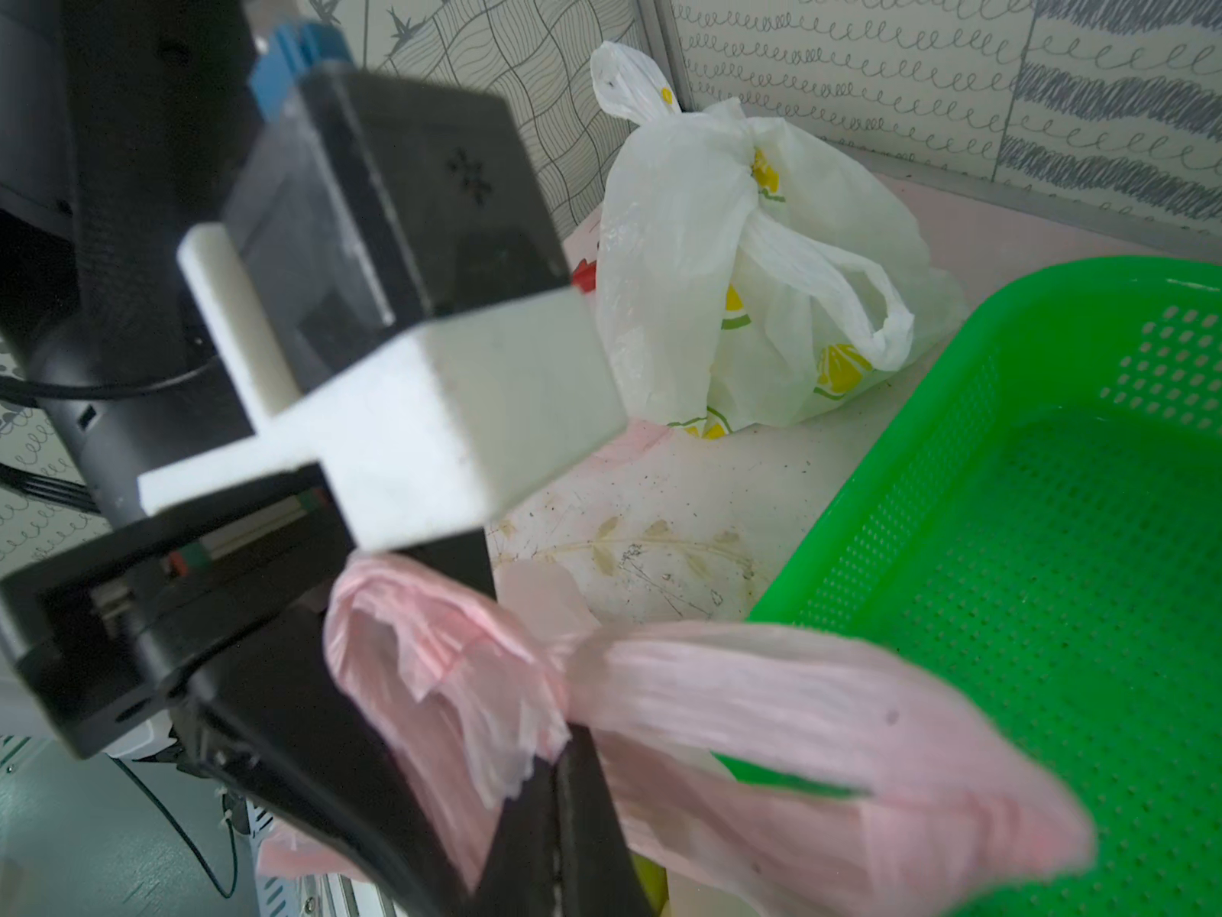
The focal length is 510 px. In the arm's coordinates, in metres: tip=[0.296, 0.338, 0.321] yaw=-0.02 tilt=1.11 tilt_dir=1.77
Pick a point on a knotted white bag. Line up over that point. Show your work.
Knotted white bag: at (694, 238)
Spot straight below the gripper: (740, 801)
Offset right in the image ≈ 0.046 m (measured in the arm's xy plane; from this camera angle, the point appears left of the landing spot)
Offset up in the image ≈ 0.269 m
Image right, in the arm's axes = (cos(yaw), sin(yaw)) = (cos(-0.02), sin(-0.02)) = (1.000, -0.020)
Image up, in the arm's axes = (-sin(yaw), cos(yaw)) = (0.020, 1.000)
Move = offset right × image right + offset up × image up = 0.046 × (1.000, -0.020) + 0.269 × (0.020, 1.000) = (0.051, 0.268) m
Target = tip + move = (0.296, 0.338) + (0.051, 0.268) = (0.347, 0.606) m
Length of the move = √(0.051² + 0.268²) = 0.273 m
Lined up already (within 0.02 m)? 0.273 ≥ 0.02, so no
